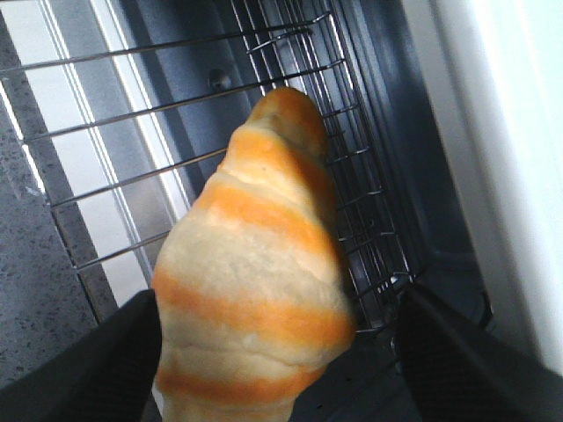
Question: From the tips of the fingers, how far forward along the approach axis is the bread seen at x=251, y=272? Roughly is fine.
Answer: Roughly 1 inch

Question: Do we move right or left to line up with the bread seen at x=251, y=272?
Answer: Left

